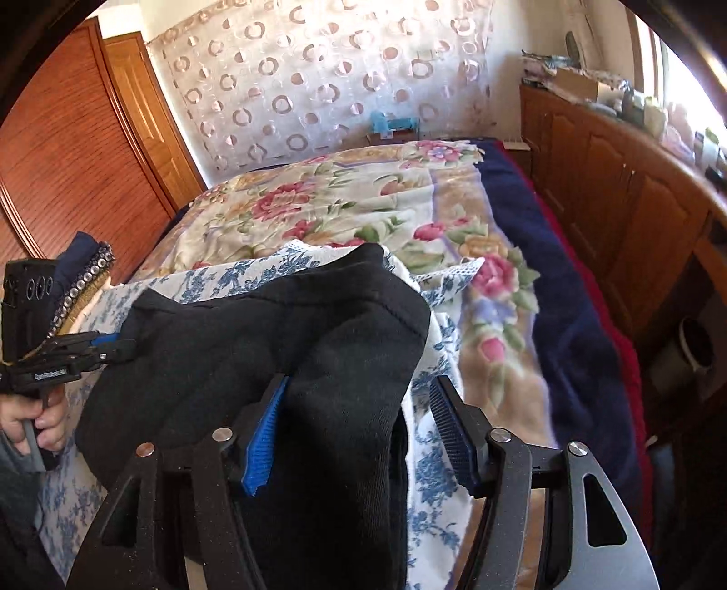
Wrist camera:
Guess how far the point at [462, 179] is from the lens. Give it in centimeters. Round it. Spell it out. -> eighty-two centimetres
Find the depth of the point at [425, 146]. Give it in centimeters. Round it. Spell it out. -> one hundred five centimetres
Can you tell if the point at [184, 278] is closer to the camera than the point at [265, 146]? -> yes
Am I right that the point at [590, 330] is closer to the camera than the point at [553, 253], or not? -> yes
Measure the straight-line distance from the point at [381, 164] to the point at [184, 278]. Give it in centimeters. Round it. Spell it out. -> ninety-five centimetres
